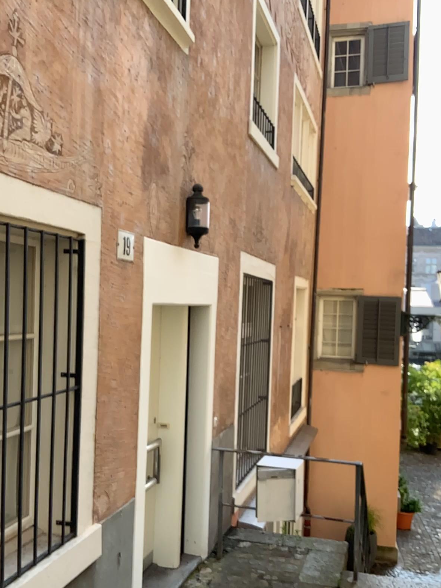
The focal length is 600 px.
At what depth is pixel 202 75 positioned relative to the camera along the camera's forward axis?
4393 mm

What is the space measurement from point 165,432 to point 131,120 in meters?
2.35

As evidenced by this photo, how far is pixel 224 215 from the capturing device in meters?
4.90

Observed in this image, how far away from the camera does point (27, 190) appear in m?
2.42

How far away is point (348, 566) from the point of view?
4.66 meters

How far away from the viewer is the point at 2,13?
2.25m

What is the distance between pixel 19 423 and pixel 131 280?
0.96 metres

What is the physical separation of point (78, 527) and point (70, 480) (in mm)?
235

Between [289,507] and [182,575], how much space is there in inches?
37.0

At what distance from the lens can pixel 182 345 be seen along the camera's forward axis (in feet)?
15.3

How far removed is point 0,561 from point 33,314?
107cm

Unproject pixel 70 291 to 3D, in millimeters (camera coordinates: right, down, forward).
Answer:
(-707, -10, 2867)

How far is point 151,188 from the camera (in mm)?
3570

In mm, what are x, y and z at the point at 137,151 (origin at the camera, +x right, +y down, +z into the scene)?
(-457, -786, 3383)

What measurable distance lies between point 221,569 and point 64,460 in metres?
2.29

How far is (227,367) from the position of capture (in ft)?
16.3

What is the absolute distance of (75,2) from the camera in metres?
2.74

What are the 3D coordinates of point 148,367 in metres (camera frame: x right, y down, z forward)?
(-0.50, 0.51, 4.20)
